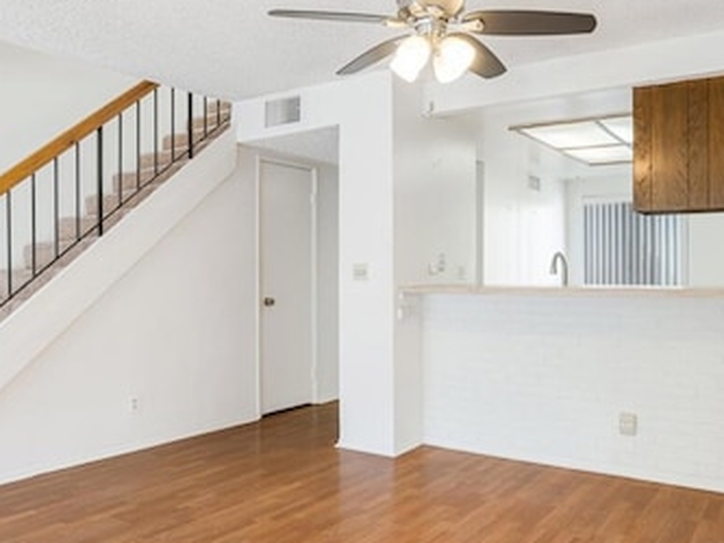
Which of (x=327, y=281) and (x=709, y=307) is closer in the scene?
(x=709, y=307)

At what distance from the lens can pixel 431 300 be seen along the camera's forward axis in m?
4.62

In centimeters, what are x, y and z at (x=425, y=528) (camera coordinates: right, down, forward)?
(31, 125, 309)

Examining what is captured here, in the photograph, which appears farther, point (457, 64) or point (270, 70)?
point (270, 70)

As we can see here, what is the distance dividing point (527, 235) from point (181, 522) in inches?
191

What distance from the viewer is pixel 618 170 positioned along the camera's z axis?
25.0 feet

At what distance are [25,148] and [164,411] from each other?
7.28 ft

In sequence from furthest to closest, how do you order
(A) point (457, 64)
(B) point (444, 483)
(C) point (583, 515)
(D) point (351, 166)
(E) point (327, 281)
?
(E) point (327, 281) → (D) point (351, 166) → (B) point (444, 483) → (C) point (583, 515) → (A) point (457, 64)

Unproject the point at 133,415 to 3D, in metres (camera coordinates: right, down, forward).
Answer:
(-1.59, 1.02, 4.67)

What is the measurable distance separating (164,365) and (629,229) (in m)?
5.71

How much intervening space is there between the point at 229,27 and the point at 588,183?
230 inches

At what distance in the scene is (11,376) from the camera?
3959mm

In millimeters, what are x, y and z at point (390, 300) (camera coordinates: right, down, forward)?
(204, 199, 4330)

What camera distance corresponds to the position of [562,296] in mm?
3910

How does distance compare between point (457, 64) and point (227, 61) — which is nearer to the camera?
point (457, 64)

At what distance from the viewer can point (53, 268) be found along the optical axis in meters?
4.51

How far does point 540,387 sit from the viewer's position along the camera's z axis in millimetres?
4134

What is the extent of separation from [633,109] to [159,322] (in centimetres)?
354

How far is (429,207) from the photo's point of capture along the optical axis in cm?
468

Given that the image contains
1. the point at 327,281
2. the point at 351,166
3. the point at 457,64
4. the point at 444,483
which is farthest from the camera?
the point at 327,281

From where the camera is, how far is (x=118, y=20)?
3.52 metres

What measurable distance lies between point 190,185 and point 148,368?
1.37 metres

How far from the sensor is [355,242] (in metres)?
4.50
